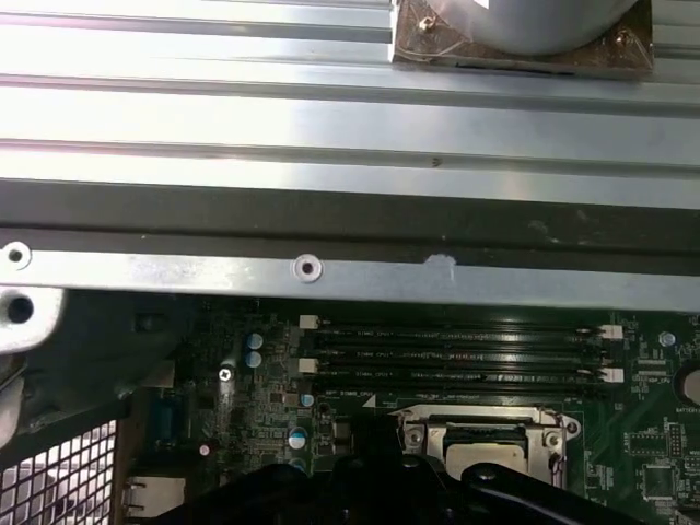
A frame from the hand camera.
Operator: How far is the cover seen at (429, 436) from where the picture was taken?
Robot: 20.9 cm.
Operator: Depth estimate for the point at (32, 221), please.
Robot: 7.4 cm.
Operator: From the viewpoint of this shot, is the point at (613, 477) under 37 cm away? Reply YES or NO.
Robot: YES.
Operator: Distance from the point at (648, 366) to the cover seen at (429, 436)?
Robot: 12.2 cm.
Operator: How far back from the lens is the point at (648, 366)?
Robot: 22.4 cm.
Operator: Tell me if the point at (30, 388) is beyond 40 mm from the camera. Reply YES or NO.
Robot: YES.
